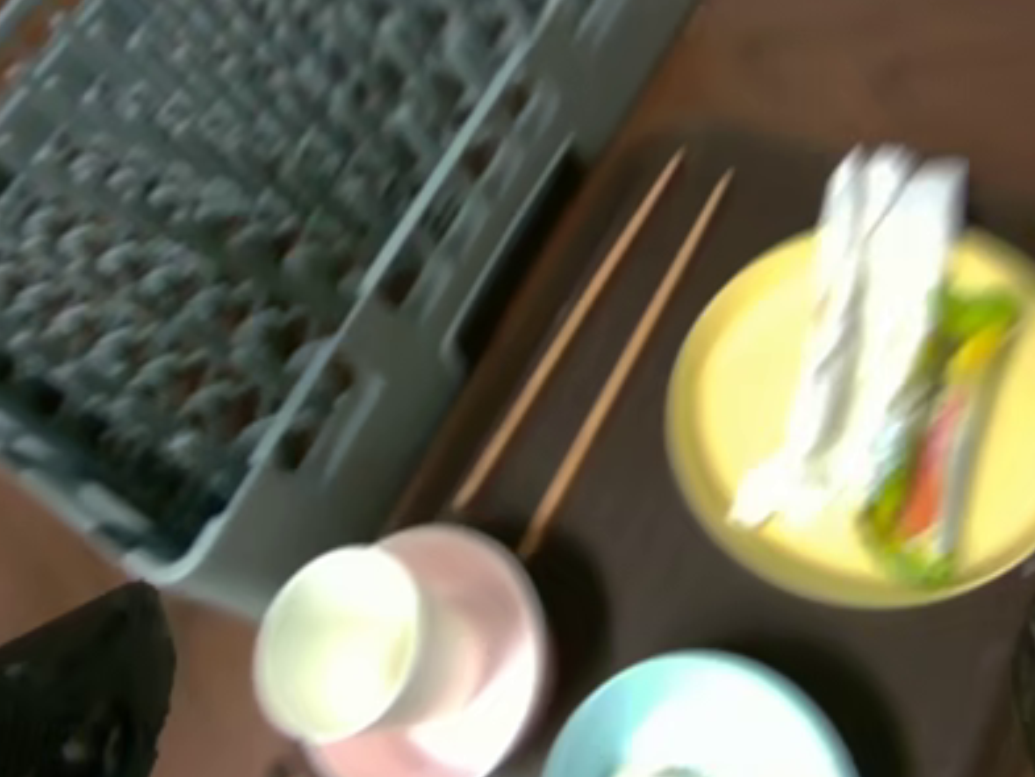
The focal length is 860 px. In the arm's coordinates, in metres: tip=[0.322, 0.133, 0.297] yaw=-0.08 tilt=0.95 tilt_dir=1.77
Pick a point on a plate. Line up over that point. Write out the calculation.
Plate: at (743, 348)
Going straight down, the gripper lands at: (837, 747)
Gap right in the picture ≈ -0.029 m
Gap up in the picture ≈ 0.188 m
Picture right, in the arm's axes = (cos(yaw), sin(yaw)) = (cos(-0.08), sin(-0.08)) = (0.997, -0.080)
Picture up, in the arm's axes = (-sin(yaw), cos(yaw)) = (0.080, 0.997)
Move = gap right × picture right + gap up × picture up = -0.029 × (0.997, -0.080) + 0.188 × (0.080, 0.997) = (-0.014, 0.190) m
Goal = tip + move = (0.322, 0.133) + (-0.014, 0.190) = (0.308, 0.323) m
Distance to move = √((-0.014)² + 0.190²) = 0.191 m
Already lined up (within 0.02 m)? 0.191 ≥ 0.02, so no
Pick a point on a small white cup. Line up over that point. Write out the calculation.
Small white cup: at (364, 665)
Going straight down, the gripper lands at: (837, 747)
Gap right in the picture ≈ -0.197 m
Gap up in the picture ≈ 0.033 m
Picture right, in the arm's axes = (cos(yaw), sin(yaw)) = (cos(-0.08), sin(-0.08)) = (0.997, -0.080)
Picture up, in the arm's axes = (-sin(yaw), cos(yaw)) = (0.080, 0.997)
Move = gap right × picture right + gap up × picture up = -0.197 × (0.997, -0.080) + 0.033 × (0.080, 0.997) = (-0.194, 0.049) m
Goal = tip + move = (0.322, 0.133) + (-0.194, 0.049) = (0.128, 0.182) m
Distance to move = √((-0.194)² + 0.049²) = 0.200 m
Already lined up (within 0.02 m)? 0.200 ≥ 0.02, so no
